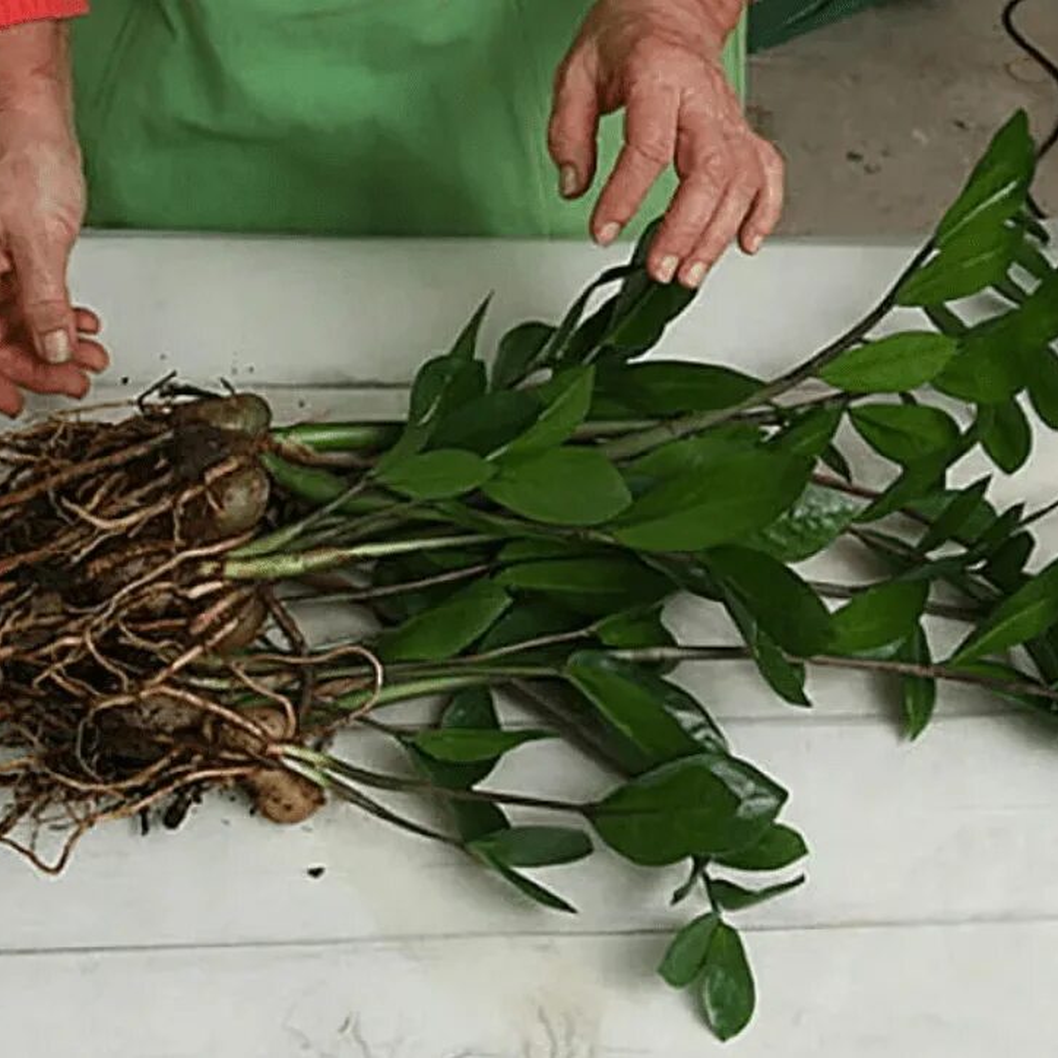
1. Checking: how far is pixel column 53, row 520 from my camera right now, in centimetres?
Its depth is about 155.0 centimetres.
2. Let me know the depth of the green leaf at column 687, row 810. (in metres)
I'd estimate 1.481 metres.
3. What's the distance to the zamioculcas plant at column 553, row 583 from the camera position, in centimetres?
Close to 156.9 centimetres.
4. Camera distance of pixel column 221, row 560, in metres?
I'd say 1.547 metres.
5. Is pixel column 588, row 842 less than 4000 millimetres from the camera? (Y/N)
Y.
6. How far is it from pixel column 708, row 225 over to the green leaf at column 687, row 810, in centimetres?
It comes to 29.4 centimetres.
